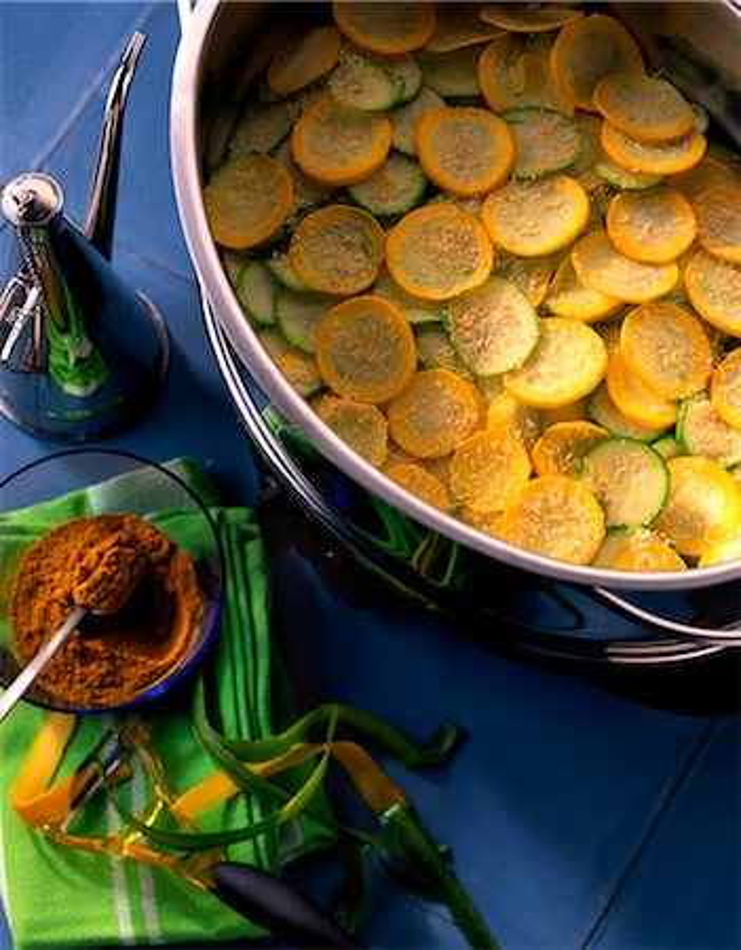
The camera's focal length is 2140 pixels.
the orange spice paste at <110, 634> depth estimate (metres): 0.972
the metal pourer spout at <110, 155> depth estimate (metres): 0.932
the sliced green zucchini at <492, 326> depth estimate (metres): 0.916
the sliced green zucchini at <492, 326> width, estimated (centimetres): 3.9
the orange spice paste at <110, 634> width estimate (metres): 0.084
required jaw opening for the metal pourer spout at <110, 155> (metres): 0.010
